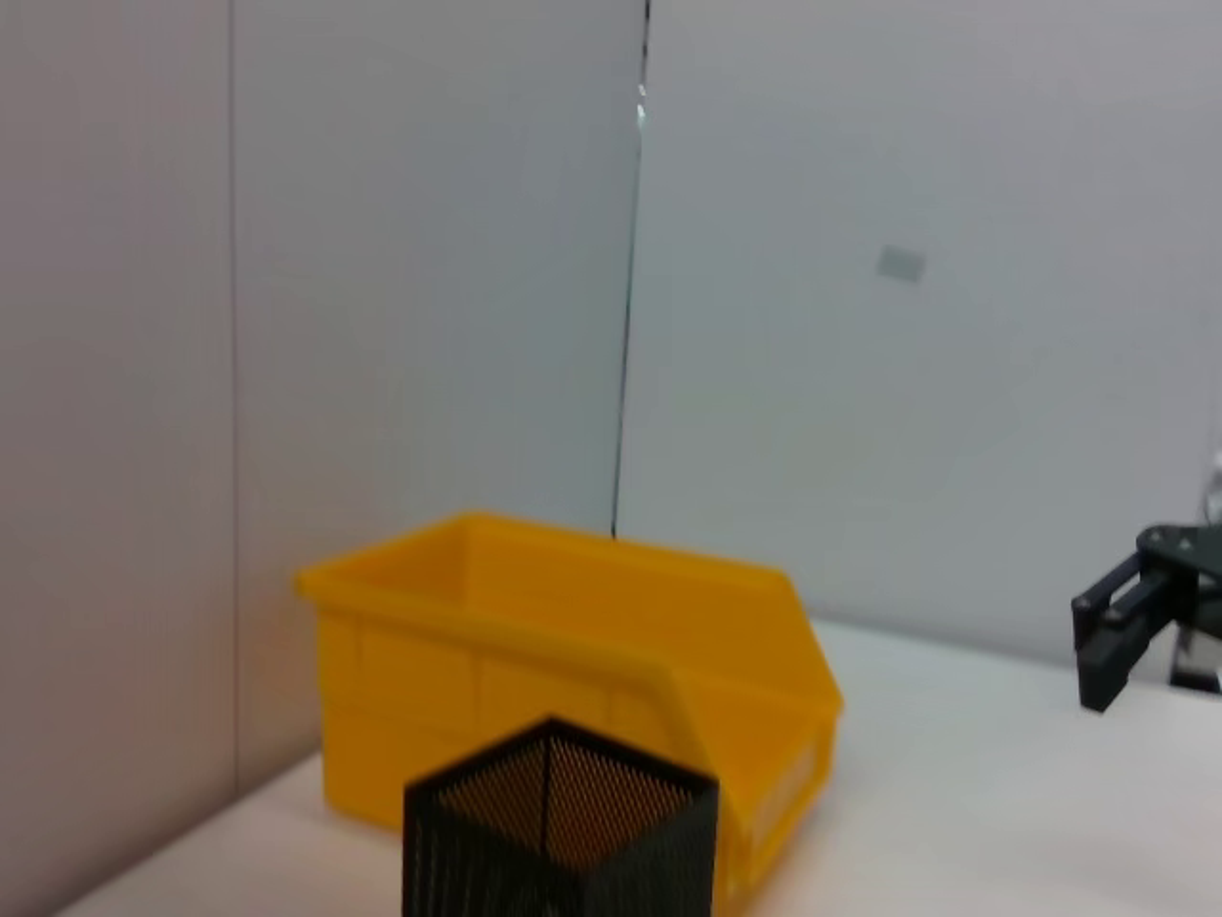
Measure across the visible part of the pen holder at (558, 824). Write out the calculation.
True span ≈ 9.6 cm
Edges: (403, 817), (716, 817)
Span in pixels = 716 - 403 = 313 px
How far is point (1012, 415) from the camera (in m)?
0.786
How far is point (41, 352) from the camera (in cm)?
43.8
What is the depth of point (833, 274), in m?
0.821
